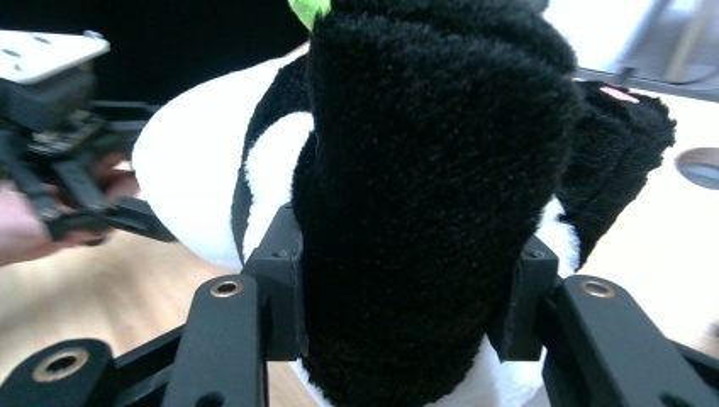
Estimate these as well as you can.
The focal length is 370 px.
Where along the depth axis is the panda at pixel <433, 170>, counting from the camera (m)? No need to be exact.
0.06 metres.
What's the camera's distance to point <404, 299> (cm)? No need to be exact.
7 centimetres.
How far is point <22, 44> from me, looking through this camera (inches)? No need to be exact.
8 inches.
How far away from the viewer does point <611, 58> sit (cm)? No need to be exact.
145 centimetres.
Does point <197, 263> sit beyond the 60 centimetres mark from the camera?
Nope.
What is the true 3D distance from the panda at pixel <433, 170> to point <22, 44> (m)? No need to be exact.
0.25 metres.
